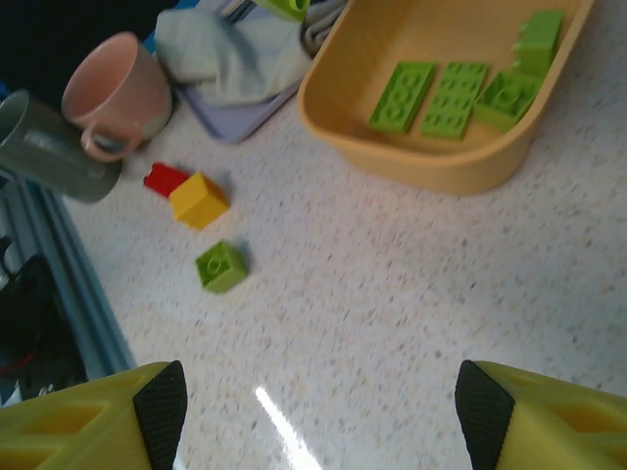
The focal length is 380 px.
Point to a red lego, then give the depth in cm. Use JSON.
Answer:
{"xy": [164, 178], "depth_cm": 38.8}

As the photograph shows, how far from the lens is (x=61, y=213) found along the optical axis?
0.496 m

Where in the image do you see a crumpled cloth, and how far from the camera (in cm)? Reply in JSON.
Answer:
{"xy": [230, 53], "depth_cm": 39.0}

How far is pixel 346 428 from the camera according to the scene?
24.1 cm

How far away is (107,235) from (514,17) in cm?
44.7

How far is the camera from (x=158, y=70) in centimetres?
43.0

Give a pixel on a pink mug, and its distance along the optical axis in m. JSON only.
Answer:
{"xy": [118, 93], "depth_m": 0.388}

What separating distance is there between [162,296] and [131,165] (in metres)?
0.193

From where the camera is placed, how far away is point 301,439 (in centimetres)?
25.1

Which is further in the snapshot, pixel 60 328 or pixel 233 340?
pixel 60 328

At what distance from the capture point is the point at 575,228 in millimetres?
227

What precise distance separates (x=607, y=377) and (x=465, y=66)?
0.748ft

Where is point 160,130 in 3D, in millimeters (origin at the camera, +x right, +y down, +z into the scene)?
(-187, -131, 460)

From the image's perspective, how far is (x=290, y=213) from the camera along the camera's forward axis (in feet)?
1.069

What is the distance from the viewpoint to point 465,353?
0.228 metres

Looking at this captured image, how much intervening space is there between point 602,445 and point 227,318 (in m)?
0.283

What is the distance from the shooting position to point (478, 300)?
23.6 cm

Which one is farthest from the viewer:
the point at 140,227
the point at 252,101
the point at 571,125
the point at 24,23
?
the point at 24,23

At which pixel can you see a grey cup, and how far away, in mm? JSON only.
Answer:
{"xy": [44, 147], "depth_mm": 374}

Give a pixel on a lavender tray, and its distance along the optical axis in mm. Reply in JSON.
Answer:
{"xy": [235, 117], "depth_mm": 400}

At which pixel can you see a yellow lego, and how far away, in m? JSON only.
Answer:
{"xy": [199, 200], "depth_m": 0.336}

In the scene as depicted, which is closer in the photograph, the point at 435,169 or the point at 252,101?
the point at 435,169

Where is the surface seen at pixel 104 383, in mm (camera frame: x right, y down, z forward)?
(-43, 29, 77)
